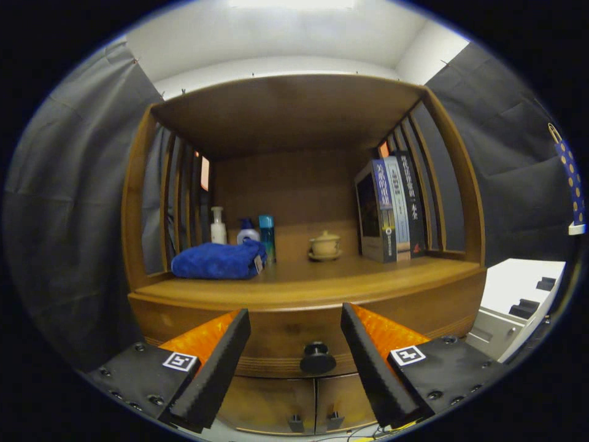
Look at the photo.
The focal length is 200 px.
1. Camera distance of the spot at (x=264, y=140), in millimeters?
Approx. 511 millimeters.
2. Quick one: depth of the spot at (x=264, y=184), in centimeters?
Approx. 60.2 centimeters.
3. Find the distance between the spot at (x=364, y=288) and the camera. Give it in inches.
Approx. 9.2 inches.
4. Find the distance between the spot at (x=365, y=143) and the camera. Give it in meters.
Approx. 0.550 meters.
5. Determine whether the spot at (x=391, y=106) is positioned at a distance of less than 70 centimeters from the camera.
Yes.
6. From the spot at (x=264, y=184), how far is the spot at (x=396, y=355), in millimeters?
Approx. 592 millimeters.
